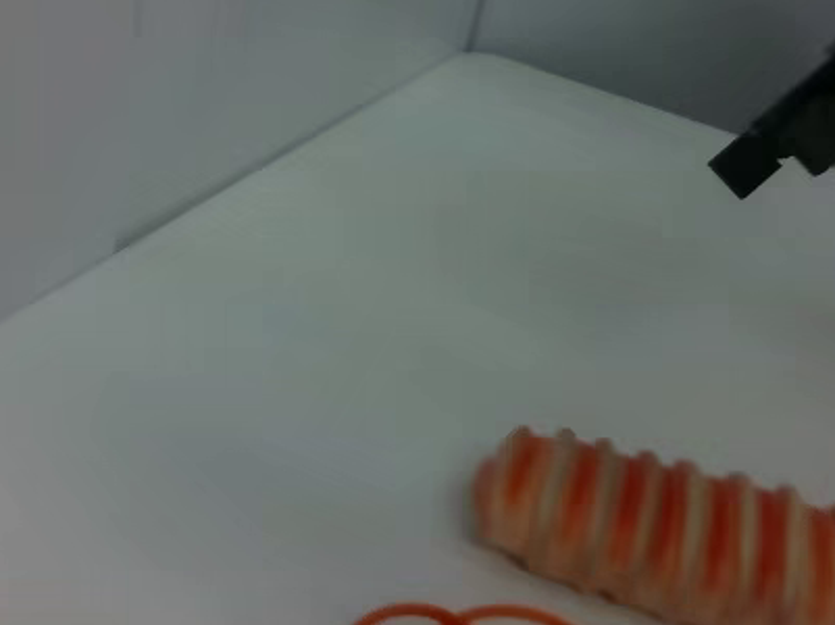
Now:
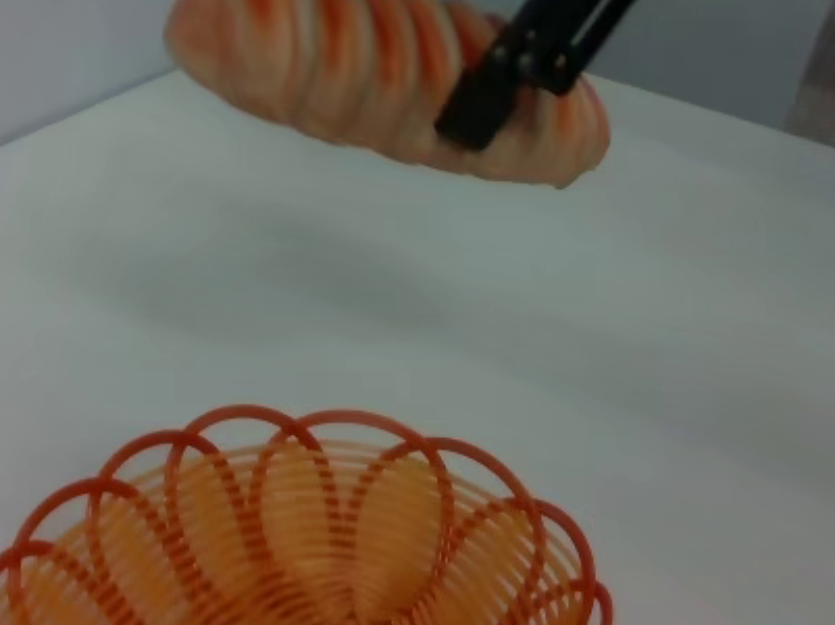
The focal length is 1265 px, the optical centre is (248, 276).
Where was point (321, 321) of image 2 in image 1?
[465, 448]
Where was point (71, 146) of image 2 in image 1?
[208, 236]
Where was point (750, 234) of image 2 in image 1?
out of view
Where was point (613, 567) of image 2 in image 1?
out of view
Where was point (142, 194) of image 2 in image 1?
[280, 293]
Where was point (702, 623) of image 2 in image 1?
out of view
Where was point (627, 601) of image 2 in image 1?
out of view
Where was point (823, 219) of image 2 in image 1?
out of view
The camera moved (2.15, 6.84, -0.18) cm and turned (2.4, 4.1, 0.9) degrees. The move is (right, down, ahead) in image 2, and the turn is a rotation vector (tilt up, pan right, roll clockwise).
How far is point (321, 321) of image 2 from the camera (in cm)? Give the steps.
In image 1: (465, 448)
Lens distortion: small
Corrected for the turn = (465, 448) rotated by (-2.4, -4.1, -0.9) degrees = (377, 498)
Disparity in y = 498 − 321 = 177 px
Pixels from centre = 498 − 276 = 222 px
Depth = (focal length × move down − pixels from centre × move ahead) / disparity = (1265 × 6.84 − 222 × (-0.18)) / 177 = (8652.6 − (-39.96)) / 177 = 8692.56 / 177 = 49.1 cm
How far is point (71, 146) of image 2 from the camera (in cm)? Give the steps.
In image 1: (208, 236)
Lens distortion: small
Corrected for the turn = (208, 236) rotated by (-2.4, -4.1, -0.9) degrees = (117, 290)
Disparity in y = 290 − 146 = 144 px
Pixels from centre = 290 − 276 = 14 px
Depth = (focal length × move down − pixels from centre × move ahead) / disparity = (1265 × 6.84 − 14 × (-0.18)) / 144 = (8652.6 − (-2.52)) / 144 = 8655.12 / 144 = 60.1 cm
